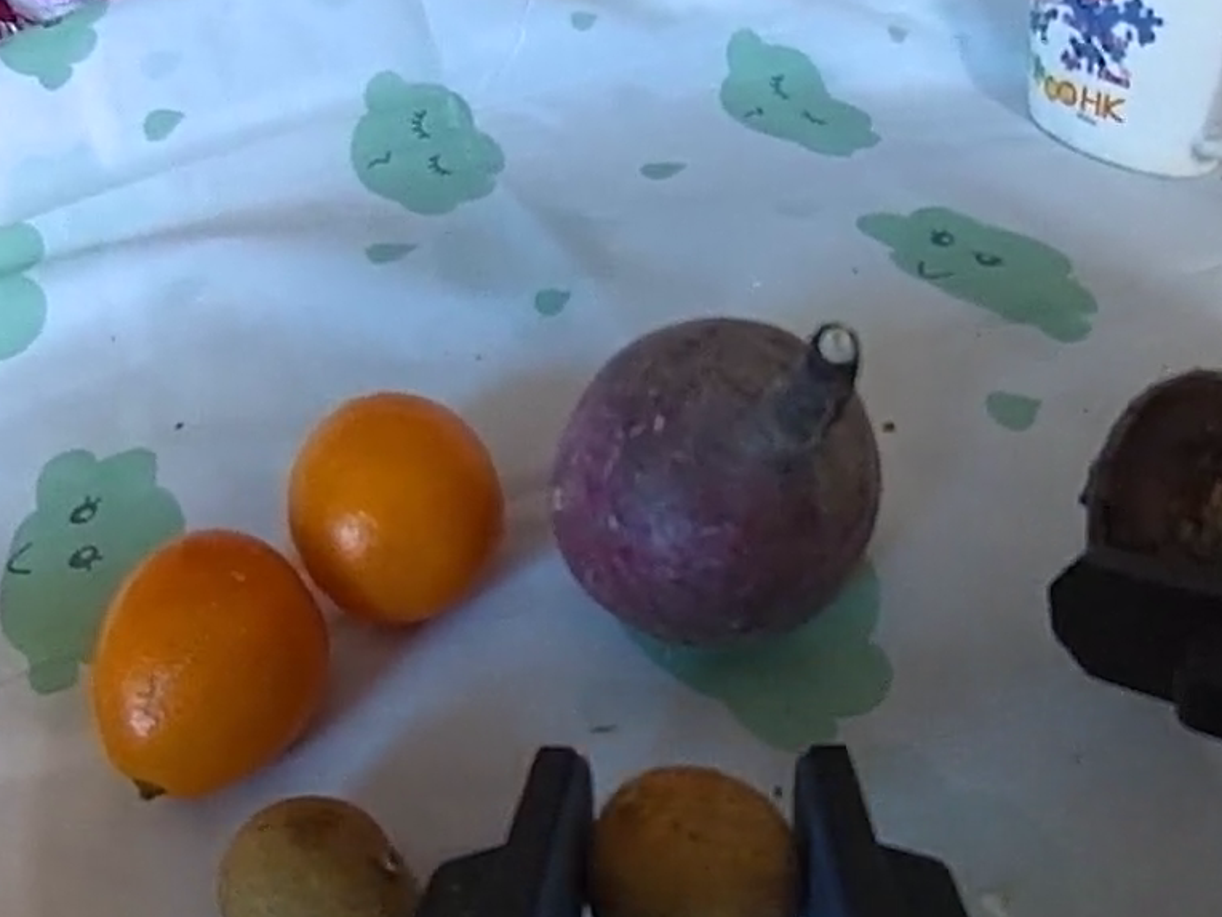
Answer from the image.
1. From the purple fruit at (714, 485), in which camera directions and by how much does the small round brown fruit at (686, 861) lie? Left/right, up/down, forward/back please. In mm, please. Roughly is fine.
4 mm to the left, then 41 mm down, then 30 mm back.
2. hey, in this photo is the orange at (394, 479) on the left or right side of the small round brown fruit at (686, 861)?
Left.
3. Considering the gripper fingers open to 20 mm, is the purple fruit at (714, 485) narrow enough to fit between them? Write 1 for yes and 0 for no.
0
4. Tell me if the small round brown fruit at (686, 861) is up or down from the orange at (394, 479) in this photo.
Down.
5. To reach where the orange at (394, 479) sits, must the small round brown fruit at (686, 861) move closer to the camera or farther from the camera?
Farther.
